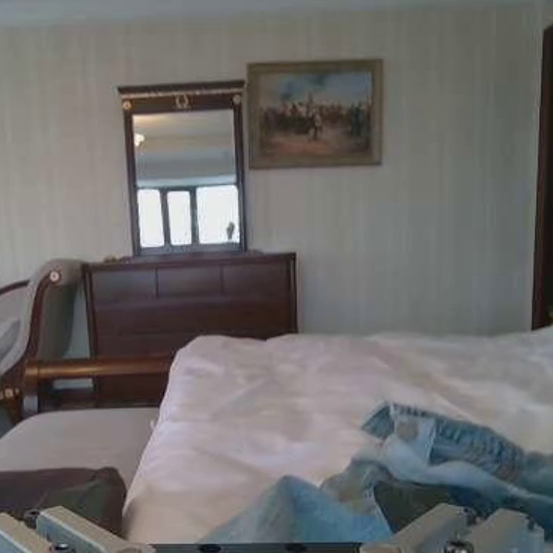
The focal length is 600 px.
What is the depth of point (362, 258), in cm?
368.6
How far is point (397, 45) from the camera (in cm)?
349.2
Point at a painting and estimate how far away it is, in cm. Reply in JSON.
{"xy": [315, 110], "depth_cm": 353.5}
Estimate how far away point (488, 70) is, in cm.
352.0
